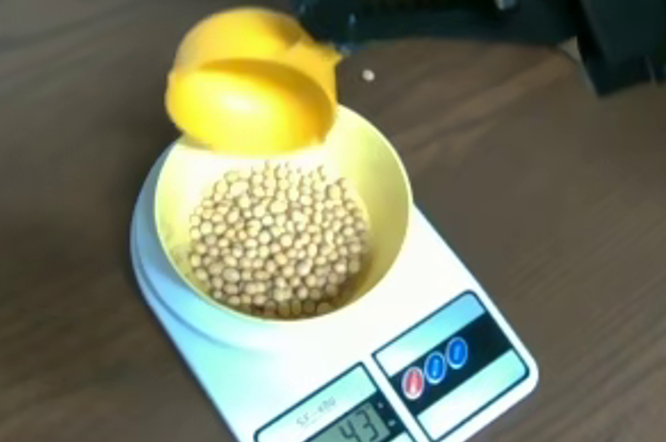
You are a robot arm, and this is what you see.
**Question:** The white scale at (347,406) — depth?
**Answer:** 37.4cm

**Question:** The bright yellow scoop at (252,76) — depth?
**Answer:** 27.8cm

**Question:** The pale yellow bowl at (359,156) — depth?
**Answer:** 37.3cm

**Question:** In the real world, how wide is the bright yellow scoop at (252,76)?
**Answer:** 6.1cm

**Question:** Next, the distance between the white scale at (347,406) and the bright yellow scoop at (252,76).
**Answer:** 17.6cm

